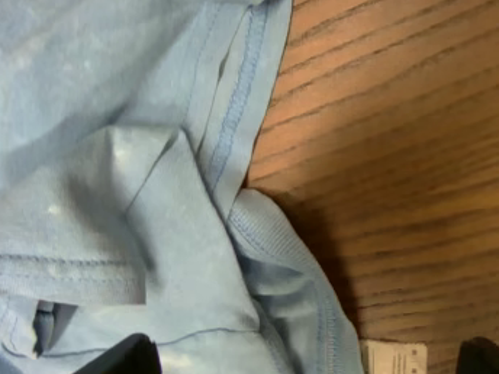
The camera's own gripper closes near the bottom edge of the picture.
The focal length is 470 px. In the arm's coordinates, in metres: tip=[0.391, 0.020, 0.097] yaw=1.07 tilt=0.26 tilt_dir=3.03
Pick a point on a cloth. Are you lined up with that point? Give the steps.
Cloth: pixel (60, 74)
Going straight down, the gripper lands at: (332, 227)
Gap right in the image ≈ -0.098 m
Gap up in the image ≈ 0.060 m
Image right, in the arm's axes = (cos(yaw), sin(yaw)) = (cos(1.07), sin(1.07)) = (0.480, 0.877)
Image up, in the arm's axes = (-sin(yaw), cos(yaw)) = (-0.877, 0.480)
Move = gap right * image right + gap up * image up = -0.098 * (0.480, 0.877) + 0.060 * (-0.877, 0.480) = (-0.100, -0.057) m
Goal = tip + move = (0.391, 0.020) + (-0.100, -0.057) = (0.291, -0.037) m
Length of the move = sqrt((-0.100)^2 + (-0.057)^2) = 0.115 m
Lined up (within 0.02 m)? 0.115 >= 0.02, so no
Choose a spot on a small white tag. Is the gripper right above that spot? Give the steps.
Small white tag: pixel (392, 360)
Going straight down, the gripper lands at: (332, 227)
Gap right in the image ≈ 0.026 m
Gap up in the image ≈ -0.059 m
Image right, in the arm's axes = (cos(yaw), sin(yaw)) = (cos(1.07), sin(1.07)) = (0.480, 0.877)
Image up, in the arm's axes = (-sin(yaw), cos(yaw)) = (-0.877, 0.480)
Move = gap right * image right + gap up * image up = 0.026 * (0.480, 0.877) + (-0.059) * (-0.877, 0.480) = (0.064, -0.006) m
Goal = tip + move = (0.391, 0.020) + (0.064, -0.006) = (0.455, 0.014) m
Length of the move = sqrt(0.064^2 + (-0.006)^2) = 0.064 m
Lined up (within 0.02 m)? 0.064 >= 0.02, so no
